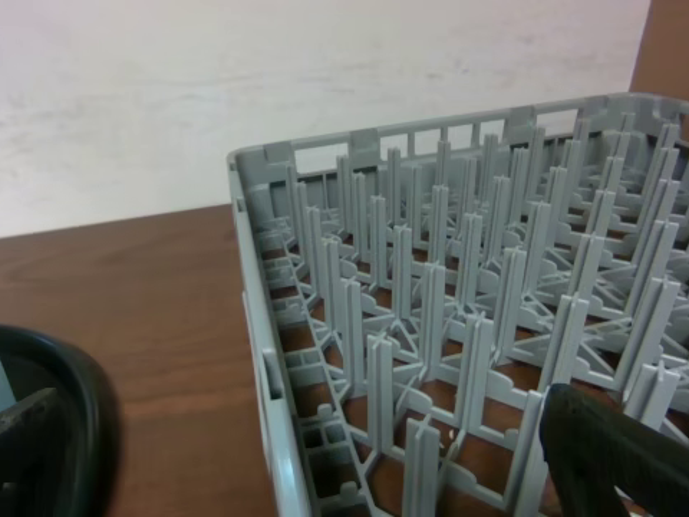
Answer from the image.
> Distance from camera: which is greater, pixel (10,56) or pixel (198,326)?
pixel (10,56)
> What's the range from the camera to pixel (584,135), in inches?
~21.0 inches
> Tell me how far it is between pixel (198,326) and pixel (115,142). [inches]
~11.2 inches
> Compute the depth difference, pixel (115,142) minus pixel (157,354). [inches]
~6.7 inches
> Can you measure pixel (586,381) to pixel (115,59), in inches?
~21.0 inches
